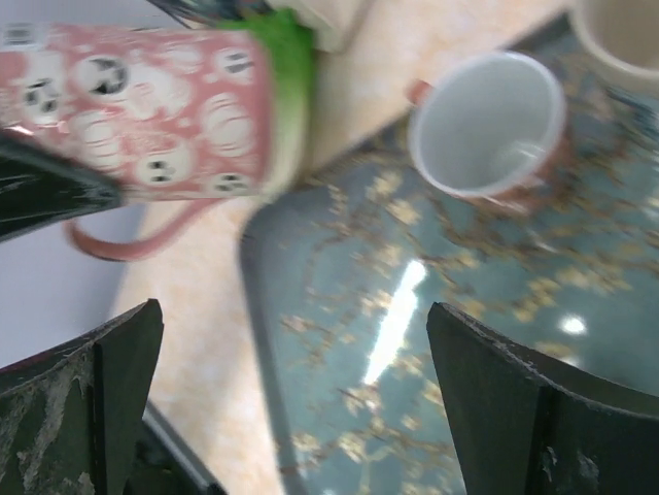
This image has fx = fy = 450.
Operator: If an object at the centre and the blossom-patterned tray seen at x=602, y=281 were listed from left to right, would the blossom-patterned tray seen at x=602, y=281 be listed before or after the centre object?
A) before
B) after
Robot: B)
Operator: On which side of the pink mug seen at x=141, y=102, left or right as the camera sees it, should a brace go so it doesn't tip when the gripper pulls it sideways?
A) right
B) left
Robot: A)
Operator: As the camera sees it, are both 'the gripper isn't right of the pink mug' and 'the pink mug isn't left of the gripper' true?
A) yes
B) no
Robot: B)
